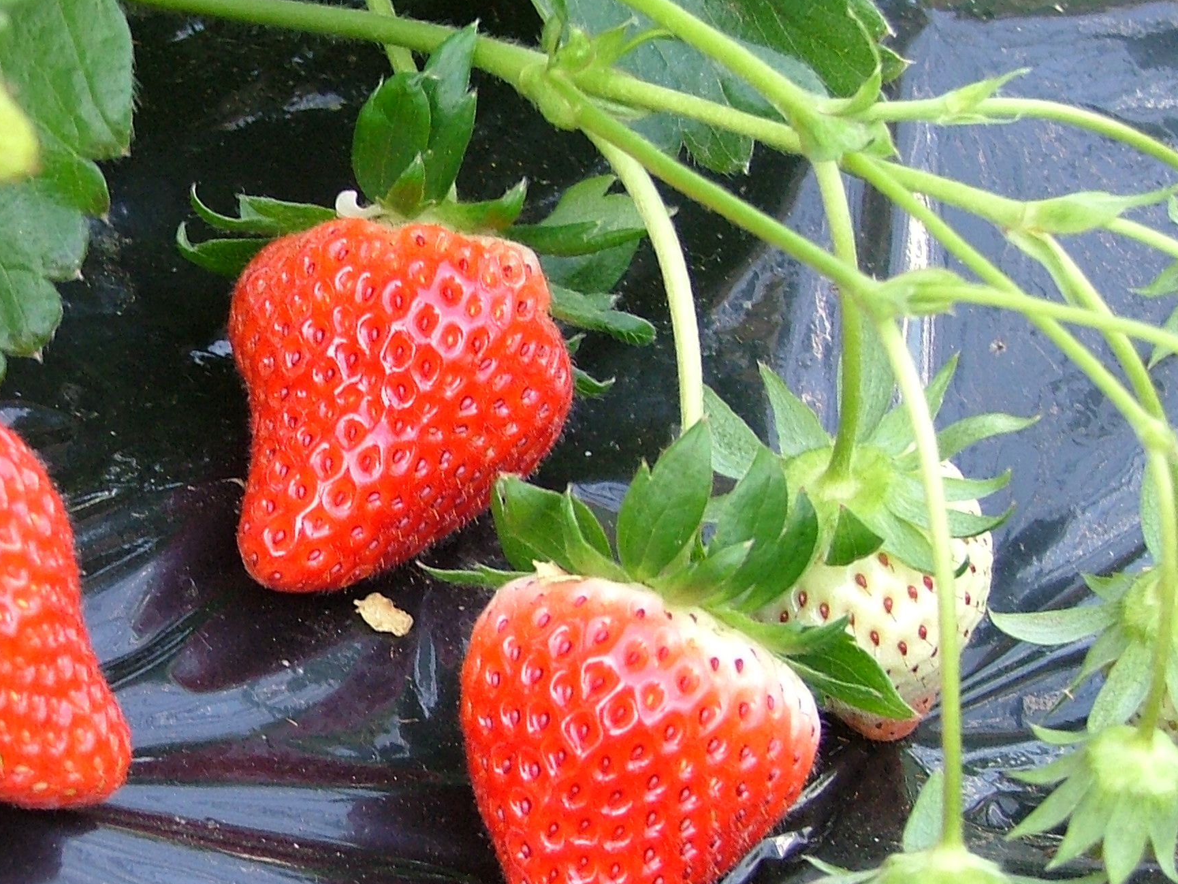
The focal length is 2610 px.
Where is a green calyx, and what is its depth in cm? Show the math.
Location: (428, 192)
Edges: (190, 196), (643, 234)
Apparent size = sqrt((643 - 190)^2 + (234 - 196)^2) = 455 px
True size ≈ 4.7 cm
Distance from the camera = focal length * true size / apparent size = 2610 * 4.7 / 455 = 27.0 cm
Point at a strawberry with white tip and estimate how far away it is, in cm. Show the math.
Location: (883, 539)
Edges: (764, 367), (929, 712)
Apparent size = sqrt((929 - 764)^2 + (712 - 367)^2) = 382 px
True size ≈ 3.9 cm
Distance from the camera = focal length * true size / apparent size = 2610 * 3.9 / 382 = 26.6 cm
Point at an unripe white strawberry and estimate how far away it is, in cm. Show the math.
Location: (893, 620)
Edges: (773, 622), (992, 586)
Apparent size = sqrt((992 - 773)^2 + (622 - 586)^2) = 222 px
True size ≈ 2.3 cm
Distance from the camera = focal length * true size / apparent size = 2610 * 2.3 / 222 = 27.0 cm
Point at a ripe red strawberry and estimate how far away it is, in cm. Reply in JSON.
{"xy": [641, 706], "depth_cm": 24.0}
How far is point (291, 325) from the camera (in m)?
0.269
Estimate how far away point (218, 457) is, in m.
0.283
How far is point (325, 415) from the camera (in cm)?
26.7
